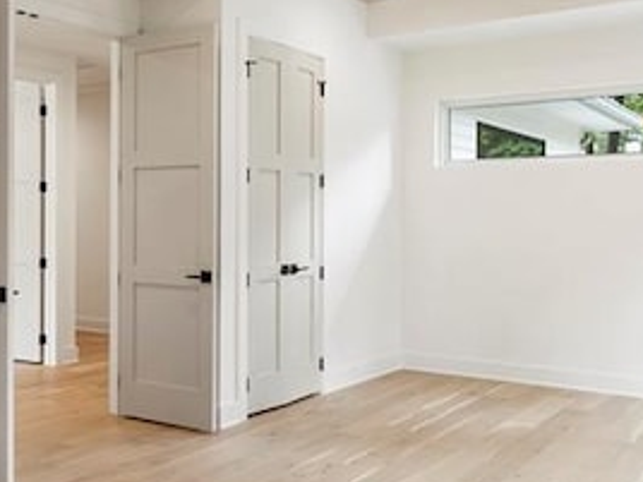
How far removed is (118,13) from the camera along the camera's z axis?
5331mm

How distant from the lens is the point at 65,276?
25.3 feet

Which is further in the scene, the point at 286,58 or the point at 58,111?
the point at 58,111

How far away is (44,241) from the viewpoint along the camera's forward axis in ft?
24.7

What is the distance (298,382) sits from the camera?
599cm

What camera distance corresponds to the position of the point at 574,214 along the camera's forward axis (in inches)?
259

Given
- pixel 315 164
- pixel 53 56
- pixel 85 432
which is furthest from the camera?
pixel 53 56

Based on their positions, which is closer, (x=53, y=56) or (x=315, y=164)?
(x=315, y=164)

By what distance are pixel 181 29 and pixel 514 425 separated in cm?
330

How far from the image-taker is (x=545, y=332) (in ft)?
22.0

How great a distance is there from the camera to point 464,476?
4357 mm

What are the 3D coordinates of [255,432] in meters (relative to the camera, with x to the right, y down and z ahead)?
(-0.41, 1.18, 5.14)

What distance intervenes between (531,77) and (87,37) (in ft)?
11.6

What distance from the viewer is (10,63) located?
3808 millimetres

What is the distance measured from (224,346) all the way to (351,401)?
1.25m

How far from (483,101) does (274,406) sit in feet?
10.1

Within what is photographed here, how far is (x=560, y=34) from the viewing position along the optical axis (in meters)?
6.54

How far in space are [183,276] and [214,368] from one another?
0.61m

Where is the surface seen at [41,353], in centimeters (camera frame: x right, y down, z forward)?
(-257, 103, 755)

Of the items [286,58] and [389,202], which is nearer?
[286,58]

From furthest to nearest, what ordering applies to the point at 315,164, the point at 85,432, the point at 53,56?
the point at 53,56
the point at 315,164
the point at 85,432

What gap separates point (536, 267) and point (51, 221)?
4.26m

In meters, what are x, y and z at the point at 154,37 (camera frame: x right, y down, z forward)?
(-1.08, -1.32, 5.31)
